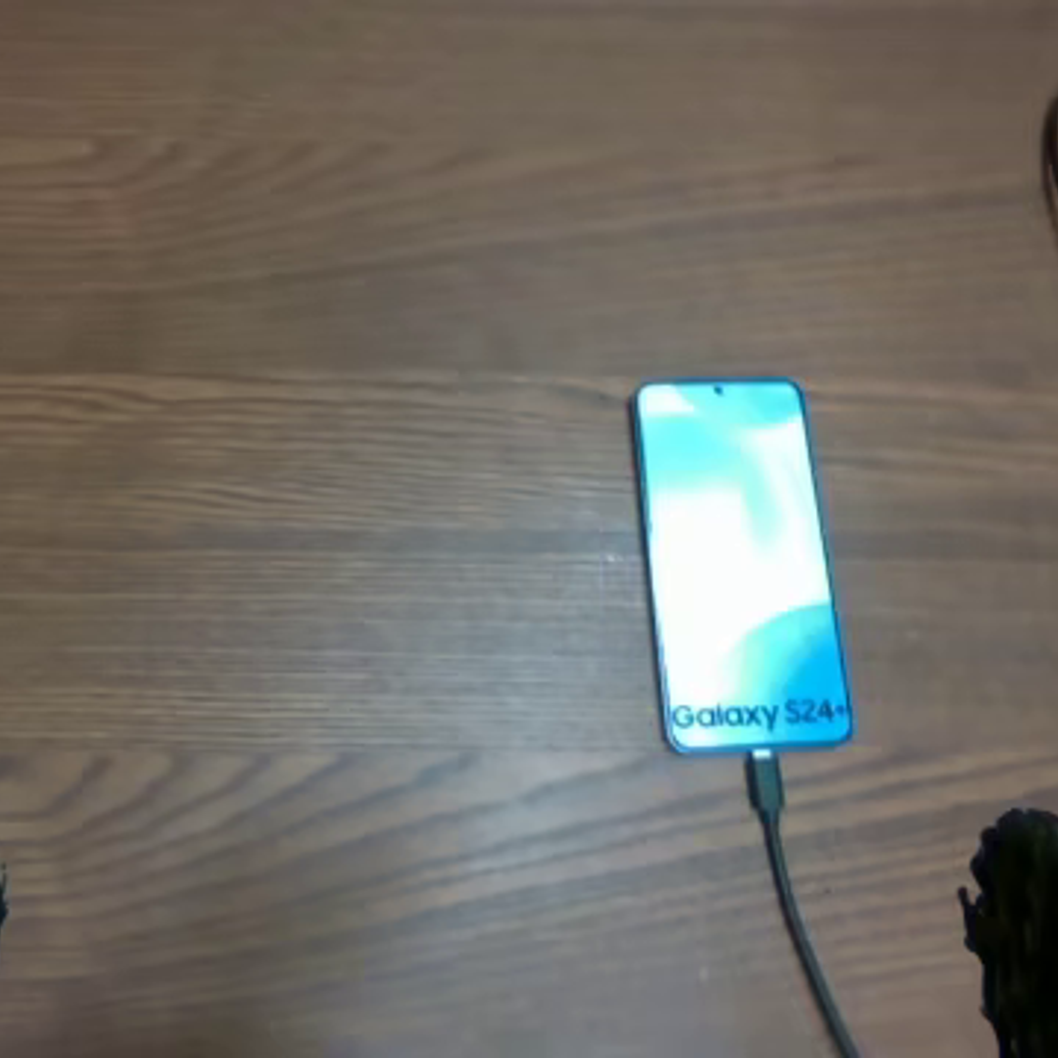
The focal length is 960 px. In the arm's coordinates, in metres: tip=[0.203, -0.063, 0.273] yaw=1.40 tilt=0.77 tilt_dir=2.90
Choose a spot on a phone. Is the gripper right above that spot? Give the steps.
Phone: at (747, 645)
Going straight down, the gripper lands at: (402, 844)
Offset right in the image ≈ 0.138 m
Offset up in the image ≈ 0.079 m
Image right, in the arm's axes = (cos(yaw), sin(yaw)) = (cos(1.40), sin(1.40)) = (0.170, 0.985)
Image up, in the arm's axes = (-sin(yaw), cos(yaw)) = (-0.985, 0.170)
Move = offset right × image right + offset up × image up = 0.138 × (0.170, 0.985) + 0.079 × (-0.985, 0.170) = (-0.054, 0.149) m
Goal = tip + move = (0.203, -0.063) + (-0.054, 0.149) = (0.149, 0.086) m
Length of the move = √((-0.054)² + 0.149²) = 0.158 m
Lined up (within 0.02 m)? 0.158 ≥ 0.02, so no
